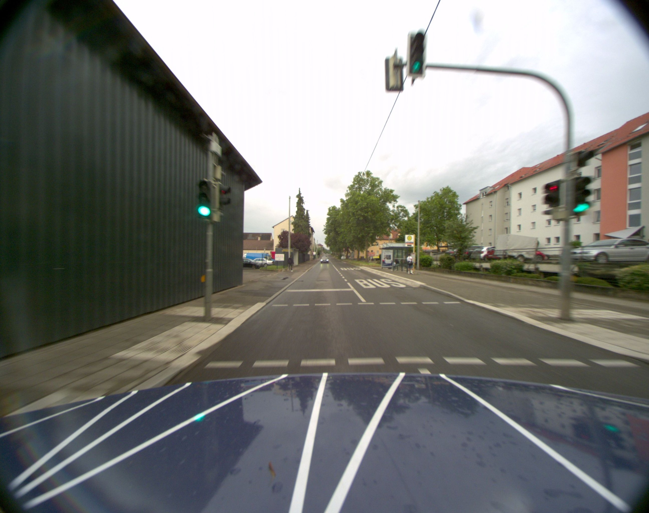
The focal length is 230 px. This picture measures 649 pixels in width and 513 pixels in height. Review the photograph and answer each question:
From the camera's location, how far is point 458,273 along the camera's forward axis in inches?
785

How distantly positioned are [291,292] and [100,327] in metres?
7.25

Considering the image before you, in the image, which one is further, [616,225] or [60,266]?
[616,225]

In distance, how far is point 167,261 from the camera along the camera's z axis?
6.16 metres

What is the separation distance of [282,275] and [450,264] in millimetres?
16556

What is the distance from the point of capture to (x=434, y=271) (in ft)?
79.5

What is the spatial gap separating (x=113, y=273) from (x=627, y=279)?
16581mm

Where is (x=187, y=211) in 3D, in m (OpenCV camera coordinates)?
(-4.27, -1.45, 7.04)

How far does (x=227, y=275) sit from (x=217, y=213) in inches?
211

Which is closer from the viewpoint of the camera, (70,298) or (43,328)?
(43,328)

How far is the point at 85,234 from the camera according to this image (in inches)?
160

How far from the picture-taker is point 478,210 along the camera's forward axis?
47.8 metres

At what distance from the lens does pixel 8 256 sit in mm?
3078

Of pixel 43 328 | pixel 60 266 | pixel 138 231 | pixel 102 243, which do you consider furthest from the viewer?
pixel 138 231

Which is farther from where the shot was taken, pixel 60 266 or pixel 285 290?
pixel 285 290

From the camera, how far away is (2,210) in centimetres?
302

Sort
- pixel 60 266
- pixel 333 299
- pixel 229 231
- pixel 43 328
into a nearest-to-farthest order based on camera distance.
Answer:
pixel 43 328, pixel 60 266, pixel 333 299, pixel 229 231

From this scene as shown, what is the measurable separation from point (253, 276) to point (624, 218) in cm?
3818

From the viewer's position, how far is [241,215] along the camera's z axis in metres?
11.5

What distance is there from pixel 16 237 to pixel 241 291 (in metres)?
7.58

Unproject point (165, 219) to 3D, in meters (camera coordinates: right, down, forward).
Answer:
(-4.28, -1.06, 6.08)

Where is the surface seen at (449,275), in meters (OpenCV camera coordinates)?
(11.03, 1.49, 20.33)

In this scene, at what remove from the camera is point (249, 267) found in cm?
3057
